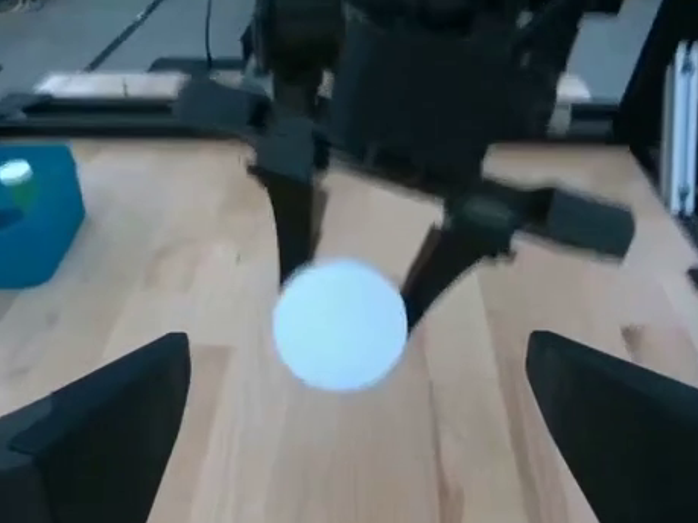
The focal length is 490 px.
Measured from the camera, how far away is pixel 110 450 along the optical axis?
7.2 centimetres

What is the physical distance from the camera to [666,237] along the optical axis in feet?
1.446

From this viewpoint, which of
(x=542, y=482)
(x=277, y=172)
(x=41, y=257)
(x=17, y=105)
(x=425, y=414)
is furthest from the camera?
(x=17, y=105)

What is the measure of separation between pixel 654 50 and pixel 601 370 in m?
0.512

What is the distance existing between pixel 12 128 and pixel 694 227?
71.4 cm

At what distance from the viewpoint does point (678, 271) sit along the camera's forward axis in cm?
41.1

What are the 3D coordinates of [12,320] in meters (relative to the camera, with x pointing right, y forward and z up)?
(-0.262, 0.364, -0.046)

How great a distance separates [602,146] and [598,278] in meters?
0.211

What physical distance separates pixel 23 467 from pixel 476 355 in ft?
1.062

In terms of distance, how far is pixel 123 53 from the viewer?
2.831 meters

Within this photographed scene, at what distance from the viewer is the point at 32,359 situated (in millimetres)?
338

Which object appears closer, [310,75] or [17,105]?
[310,75]

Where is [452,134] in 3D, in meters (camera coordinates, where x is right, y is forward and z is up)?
(0.028, 0.138, 0.035)

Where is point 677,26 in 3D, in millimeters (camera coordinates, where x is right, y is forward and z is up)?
(295, 464, 212)

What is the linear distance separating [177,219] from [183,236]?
0.084 ft

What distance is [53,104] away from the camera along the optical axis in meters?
0.584

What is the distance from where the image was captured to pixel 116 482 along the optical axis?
74 millimetres

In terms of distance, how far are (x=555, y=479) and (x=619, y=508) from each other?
232 millimetres

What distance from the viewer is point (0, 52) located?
285.0 centimetres

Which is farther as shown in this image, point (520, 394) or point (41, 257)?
point (41, 257)

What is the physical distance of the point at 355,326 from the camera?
0.161m

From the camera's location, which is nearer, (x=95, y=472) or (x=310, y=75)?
(x=95, y=472)

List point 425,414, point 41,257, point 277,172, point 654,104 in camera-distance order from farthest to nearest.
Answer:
point 654,104
point 41,257
point 425,414
point 277,172
